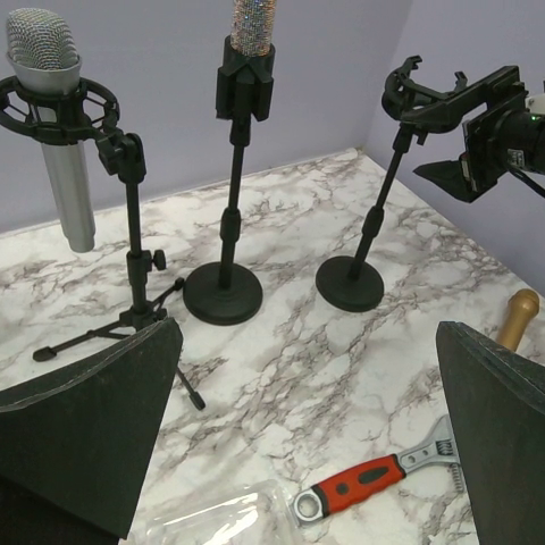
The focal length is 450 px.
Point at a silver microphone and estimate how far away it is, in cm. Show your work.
Pixel: (252, 27)
Edges: (233, 26), (273, 29)
Size in the image = √((273 - 233)² + (29 - 26)²) = 40 px
Actual size ≈ 3.7 cm
Depth = focal length × actual size / size in the image = 450 × 3.7 / 40 = 41.6 cm
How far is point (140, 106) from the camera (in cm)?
63.4
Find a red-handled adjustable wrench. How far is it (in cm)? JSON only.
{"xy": [351, 487], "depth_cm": 47.3}
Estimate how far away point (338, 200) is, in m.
0.86
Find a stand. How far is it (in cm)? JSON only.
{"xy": [221, 292], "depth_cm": 61.4}
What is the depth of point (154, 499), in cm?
43.4
